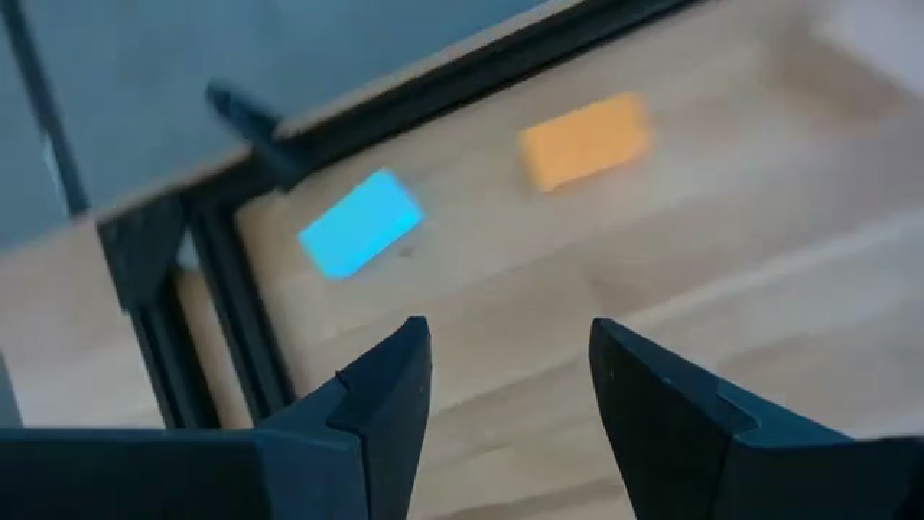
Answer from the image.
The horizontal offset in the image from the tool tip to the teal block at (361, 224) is 69 millimetres left.
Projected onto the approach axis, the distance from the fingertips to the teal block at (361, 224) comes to 158 millimetres.
